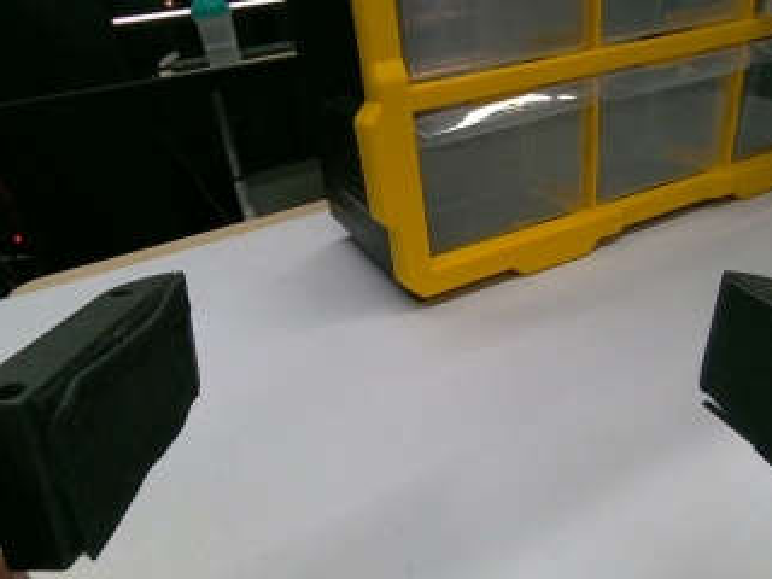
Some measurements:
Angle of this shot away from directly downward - 62°
